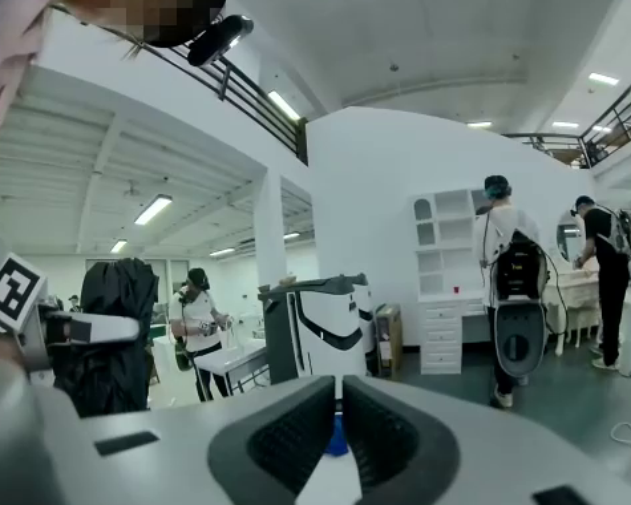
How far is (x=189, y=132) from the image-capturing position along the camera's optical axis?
4.595ft

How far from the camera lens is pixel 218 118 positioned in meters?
1.593

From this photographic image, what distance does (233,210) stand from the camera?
3.377m

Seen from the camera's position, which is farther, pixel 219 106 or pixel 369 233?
pixel 369 233

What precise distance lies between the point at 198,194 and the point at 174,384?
280.8 cm

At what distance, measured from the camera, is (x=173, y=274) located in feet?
17.598

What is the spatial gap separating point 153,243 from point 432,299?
224.45 inches

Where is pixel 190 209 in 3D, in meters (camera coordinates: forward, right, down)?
(3.281, -2.185, -0.787)

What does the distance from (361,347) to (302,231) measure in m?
3.824

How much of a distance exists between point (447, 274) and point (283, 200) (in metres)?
2.826

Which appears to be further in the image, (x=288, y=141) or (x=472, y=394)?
(x=288, y=141)

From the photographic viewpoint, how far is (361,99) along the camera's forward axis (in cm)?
484.2

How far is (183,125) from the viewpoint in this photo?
1315 millimetres

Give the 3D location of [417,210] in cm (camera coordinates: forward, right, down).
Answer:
(204.3, 111.5, -48.4)

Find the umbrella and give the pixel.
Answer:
(114, 291)

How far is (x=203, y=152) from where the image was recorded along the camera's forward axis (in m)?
1.996

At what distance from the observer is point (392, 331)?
1676 millimetres

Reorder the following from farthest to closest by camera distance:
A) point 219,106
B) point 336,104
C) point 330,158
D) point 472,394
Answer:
1. point 336,104
2. point 330,158
3. point 219,106
4. point 472,394
